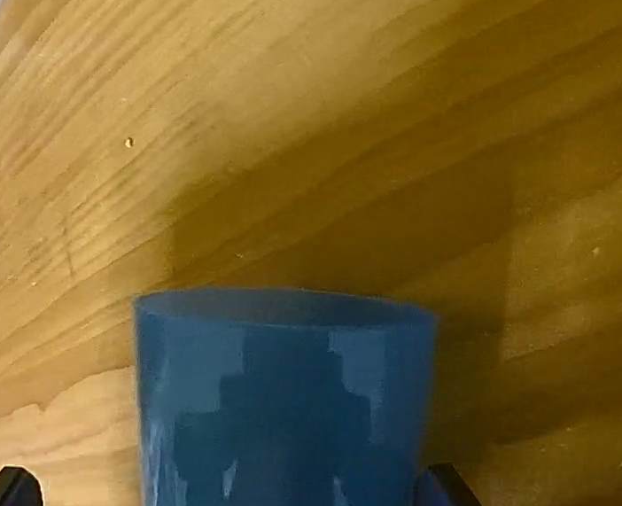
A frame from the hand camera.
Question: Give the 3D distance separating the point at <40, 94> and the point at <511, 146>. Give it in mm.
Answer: 232 mm

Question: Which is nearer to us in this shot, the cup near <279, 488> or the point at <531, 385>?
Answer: the cup near <279, 488>

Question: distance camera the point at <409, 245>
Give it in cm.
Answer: 14.2 cm

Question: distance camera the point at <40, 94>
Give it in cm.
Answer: 25.2 cm

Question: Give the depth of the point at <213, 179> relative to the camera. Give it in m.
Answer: 0.181 m

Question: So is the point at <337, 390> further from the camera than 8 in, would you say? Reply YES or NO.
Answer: NO

